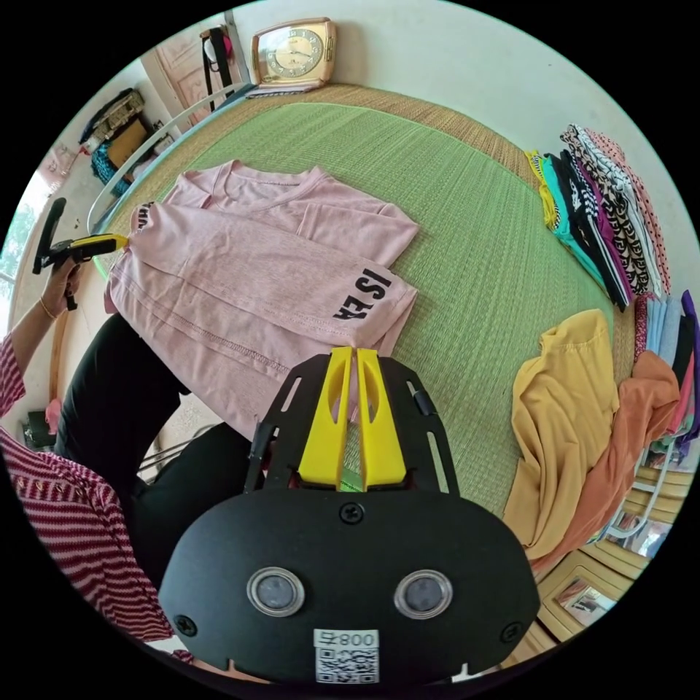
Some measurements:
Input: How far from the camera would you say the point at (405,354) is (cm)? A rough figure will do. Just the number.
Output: 25
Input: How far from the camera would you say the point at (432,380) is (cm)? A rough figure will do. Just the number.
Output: 24
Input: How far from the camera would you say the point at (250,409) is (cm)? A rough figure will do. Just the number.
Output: 22
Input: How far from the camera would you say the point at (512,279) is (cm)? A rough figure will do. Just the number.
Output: 27
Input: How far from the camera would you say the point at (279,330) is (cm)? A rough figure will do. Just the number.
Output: 24
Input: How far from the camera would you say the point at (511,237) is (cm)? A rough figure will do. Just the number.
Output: 28
